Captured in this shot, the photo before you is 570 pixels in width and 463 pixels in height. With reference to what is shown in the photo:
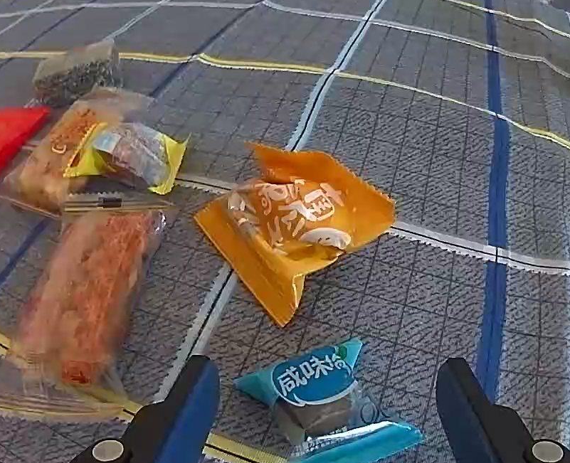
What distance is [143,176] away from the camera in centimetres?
19.2

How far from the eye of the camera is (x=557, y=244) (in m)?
0.174

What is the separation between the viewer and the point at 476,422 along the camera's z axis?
0.079m

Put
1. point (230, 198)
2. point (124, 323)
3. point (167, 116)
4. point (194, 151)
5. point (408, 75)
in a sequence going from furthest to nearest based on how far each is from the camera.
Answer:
point (408, 75) > point (167, 116) > point (194, 151) > point (230, 198) > point (124, 323)

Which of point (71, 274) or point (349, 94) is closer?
point (71, 274)

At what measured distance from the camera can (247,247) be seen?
0.558 feet

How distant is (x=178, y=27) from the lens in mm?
335

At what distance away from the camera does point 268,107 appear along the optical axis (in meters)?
0.247

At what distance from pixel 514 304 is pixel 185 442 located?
0.446 ft

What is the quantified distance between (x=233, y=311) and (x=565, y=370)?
13.0 centimetres

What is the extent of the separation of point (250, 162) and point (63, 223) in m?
0.095

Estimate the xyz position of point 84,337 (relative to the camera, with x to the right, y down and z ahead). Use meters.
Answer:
(-0.068, 0.035, 0.133)

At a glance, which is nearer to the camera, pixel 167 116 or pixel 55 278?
pixel 55 278

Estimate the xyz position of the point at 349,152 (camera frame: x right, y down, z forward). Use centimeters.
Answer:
(3.3, -4.0, 21.9)

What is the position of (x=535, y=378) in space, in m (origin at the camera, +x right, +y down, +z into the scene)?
(0.091, 0.054, 0.136)

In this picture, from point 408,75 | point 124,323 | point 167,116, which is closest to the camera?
point 124,323

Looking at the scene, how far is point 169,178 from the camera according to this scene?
19.8 cm

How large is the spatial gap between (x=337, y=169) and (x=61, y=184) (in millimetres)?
132

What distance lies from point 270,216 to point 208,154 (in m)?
0.080

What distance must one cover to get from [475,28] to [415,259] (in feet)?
0.881

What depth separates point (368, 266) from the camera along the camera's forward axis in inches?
6.82

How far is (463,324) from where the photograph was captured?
0.505 feet
